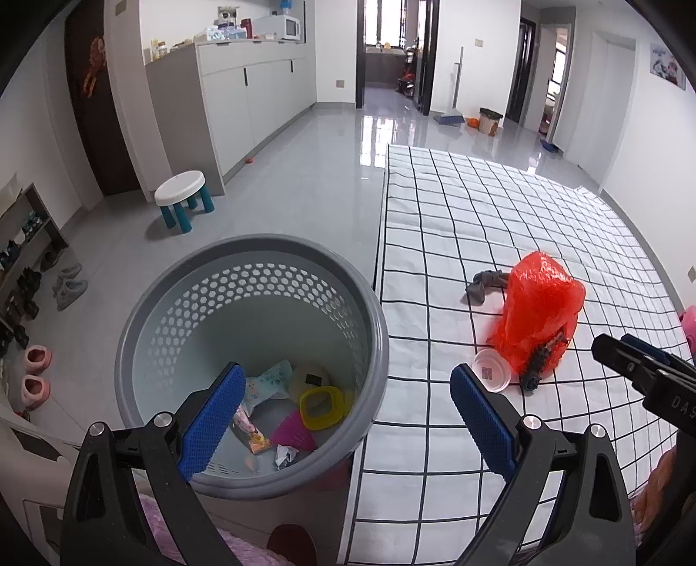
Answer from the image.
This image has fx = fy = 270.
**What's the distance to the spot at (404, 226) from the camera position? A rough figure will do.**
33 centimetres from the camera.

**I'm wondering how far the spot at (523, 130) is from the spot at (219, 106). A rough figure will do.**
About 404 centimetres apart.

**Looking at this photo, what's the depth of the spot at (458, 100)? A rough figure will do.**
214 centimetres or so.

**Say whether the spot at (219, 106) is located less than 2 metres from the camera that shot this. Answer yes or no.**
yes

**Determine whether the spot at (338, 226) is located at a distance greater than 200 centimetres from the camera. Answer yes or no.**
no

